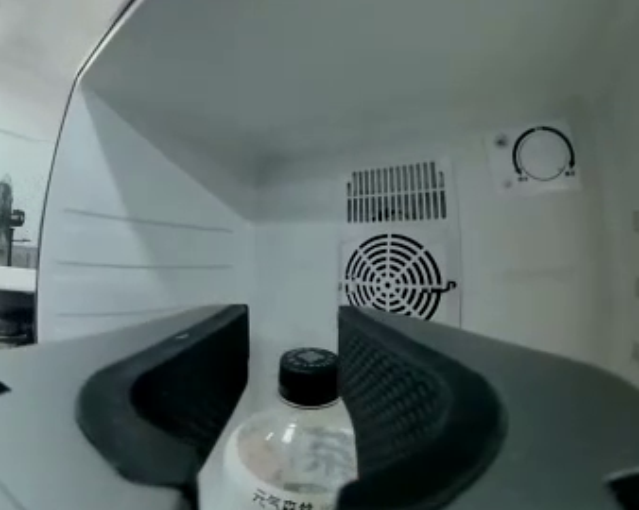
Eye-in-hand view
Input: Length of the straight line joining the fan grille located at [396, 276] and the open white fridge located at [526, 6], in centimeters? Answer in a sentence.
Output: The distance of the fan grille located at [396, 276] from the open white fridge located at [526, 6] is about 19.8 cm.
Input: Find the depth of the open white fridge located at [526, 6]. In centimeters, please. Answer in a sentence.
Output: The camera is separated from the open white fridge located at [526, 6] by 8.1 cm.
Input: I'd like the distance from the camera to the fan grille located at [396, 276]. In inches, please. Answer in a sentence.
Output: Looking through the camera, the fan grille located at [396, 276] is about 9.2 in away.
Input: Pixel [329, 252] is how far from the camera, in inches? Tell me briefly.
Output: Pixel [329, 252] has a depth from the camera of 10.9 in.
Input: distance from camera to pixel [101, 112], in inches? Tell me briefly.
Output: The z-distance from the camera to pixel [101, 112] is 6.9 in.
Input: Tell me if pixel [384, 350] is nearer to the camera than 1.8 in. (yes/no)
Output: No.
